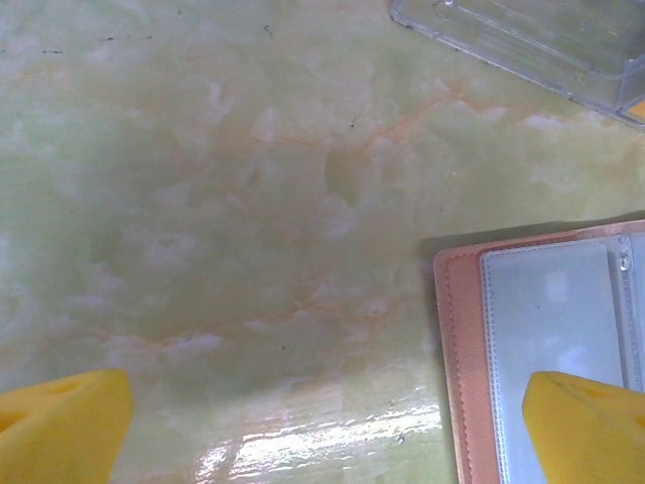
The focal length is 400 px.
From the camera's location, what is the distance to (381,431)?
0.139 metres

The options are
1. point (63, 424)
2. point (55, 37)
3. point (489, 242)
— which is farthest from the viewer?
point (489, 242)

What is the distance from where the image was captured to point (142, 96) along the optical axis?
0.415 feet

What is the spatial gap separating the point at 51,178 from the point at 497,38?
0.165 meters

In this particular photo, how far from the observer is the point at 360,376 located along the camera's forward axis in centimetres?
13.8

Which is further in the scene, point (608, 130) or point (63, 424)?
point (608, 130)

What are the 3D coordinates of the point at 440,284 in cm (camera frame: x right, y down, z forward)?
(4.1, 1.5, 13.8)

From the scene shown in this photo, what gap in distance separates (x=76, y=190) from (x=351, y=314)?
0.097m

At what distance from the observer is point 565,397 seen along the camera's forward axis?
7.6 cm

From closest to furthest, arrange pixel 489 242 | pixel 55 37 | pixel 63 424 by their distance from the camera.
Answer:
pixel 63 424 → pixel 55 37 → pixel 489 242

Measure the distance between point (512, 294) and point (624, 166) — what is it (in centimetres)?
7.9

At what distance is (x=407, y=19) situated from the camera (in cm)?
14.4

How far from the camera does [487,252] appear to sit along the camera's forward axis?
13.8 cm

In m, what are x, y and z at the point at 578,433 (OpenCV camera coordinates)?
(0.048, 0.036, 0.073)

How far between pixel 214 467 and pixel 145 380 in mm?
36

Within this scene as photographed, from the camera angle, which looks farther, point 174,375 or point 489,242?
point 489,242

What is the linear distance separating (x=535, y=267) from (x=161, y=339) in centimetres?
13.0

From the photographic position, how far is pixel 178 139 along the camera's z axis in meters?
0.128

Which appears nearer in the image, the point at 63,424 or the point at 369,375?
the point at 63,424

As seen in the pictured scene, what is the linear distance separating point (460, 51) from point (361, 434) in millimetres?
144

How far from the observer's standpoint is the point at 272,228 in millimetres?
133

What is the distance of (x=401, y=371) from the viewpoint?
14.1 centimetres

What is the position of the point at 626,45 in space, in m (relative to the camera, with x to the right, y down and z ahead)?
(0.125, -0.081, 0.162)
